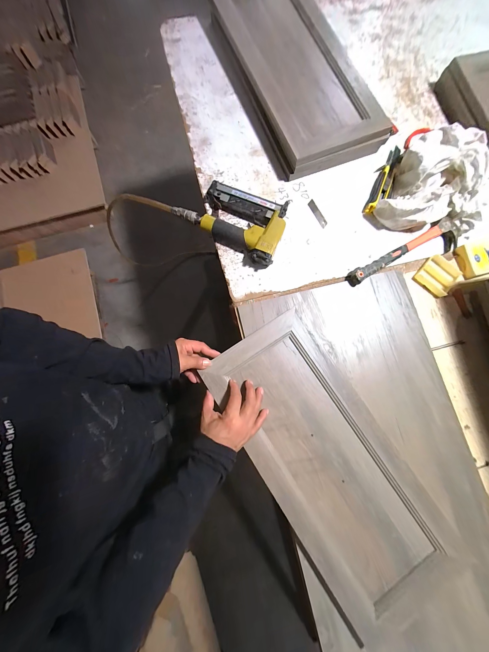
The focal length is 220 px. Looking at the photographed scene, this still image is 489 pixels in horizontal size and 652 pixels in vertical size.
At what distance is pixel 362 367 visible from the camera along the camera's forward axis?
0.441 metres

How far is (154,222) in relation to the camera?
4.264ft

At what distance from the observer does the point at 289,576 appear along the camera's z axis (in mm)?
1031

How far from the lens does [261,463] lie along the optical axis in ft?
1.305

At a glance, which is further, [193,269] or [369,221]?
[193,269]

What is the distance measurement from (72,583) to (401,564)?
1.628 ft

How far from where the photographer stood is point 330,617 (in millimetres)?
369

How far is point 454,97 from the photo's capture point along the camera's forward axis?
0.527 m

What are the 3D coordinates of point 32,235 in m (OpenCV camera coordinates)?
(-1.188, -0.506, 1.220)

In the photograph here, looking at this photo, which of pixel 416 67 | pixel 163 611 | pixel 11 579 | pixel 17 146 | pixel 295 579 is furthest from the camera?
pixel 17 146

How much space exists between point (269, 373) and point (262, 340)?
0.222 feet

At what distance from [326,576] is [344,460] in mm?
182

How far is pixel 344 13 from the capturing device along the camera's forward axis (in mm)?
615

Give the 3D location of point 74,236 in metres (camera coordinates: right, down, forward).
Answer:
(-1.014, -0.534, 1.297)

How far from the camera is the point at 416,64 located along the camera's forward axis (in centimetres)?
58.1

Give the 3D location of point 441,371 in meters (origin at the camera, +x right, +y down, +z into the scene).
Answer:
(0.407, 0.094, 0.450)

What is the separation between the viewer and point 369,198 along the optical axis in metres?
0.501

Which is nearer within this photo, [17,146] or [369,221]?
[369,221]

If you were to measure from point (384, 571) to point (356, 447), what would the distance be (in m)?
0.200

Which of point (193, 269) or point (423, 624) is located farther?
point (193, 269)

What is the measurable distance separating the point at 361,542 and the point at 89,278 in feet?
4.693

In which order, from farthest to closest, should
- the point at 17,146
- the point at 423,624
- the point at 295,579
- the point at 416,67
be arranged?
the point at 17,146 → the point at 295,579 → the point at 416,67 → the point at 423,624

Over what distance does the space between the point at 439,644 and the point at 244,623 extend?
117.0 centimetres
